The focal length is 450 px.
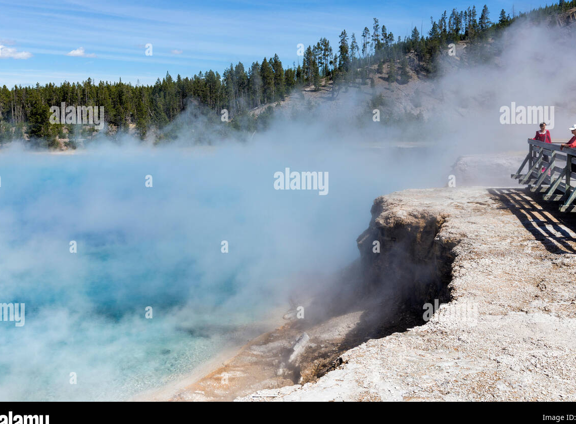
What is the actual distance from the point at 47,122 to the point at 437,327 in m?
60.9

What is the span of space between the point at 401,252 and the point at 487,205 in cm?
208

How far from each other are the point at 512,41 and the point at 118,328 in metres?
75.1

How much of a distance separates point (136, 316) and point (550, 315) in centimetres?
1155

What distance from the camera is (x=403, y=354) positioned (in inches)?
180

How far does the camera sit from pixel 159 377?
33.5ft

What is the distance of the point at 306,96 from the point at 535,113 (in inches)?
1200

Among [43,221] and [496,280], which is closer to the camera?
[496,280]

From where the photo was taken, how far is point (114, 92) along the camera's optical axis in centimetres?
7318

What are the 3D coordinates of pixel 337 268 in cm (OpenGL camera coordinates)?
(186, -209, -1691)

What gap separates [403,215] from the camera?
10.0 m

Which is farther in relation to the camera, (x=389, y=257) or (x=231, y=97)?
(x=231, y=97)

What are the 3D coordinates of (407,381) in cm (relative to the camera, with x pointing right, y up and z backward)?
(106, -150, -400)

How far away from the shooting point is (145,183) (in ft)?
121

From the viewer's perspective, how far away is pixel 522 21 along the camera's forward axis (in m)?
76.2

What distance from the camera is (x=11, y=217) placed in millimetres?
27706

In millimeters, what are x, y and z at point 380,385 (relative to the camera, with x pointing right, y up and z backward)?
(816, -1522, -3990)

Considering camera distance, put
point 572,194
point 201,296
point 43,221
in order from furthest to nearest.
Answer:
point 43,221
point 201,296
point 572,194

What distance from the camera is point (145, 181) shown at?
37700 millimetres

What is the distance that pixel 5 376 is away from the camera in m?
10.5

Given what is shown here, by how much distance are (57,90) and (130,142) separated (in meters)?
26.1
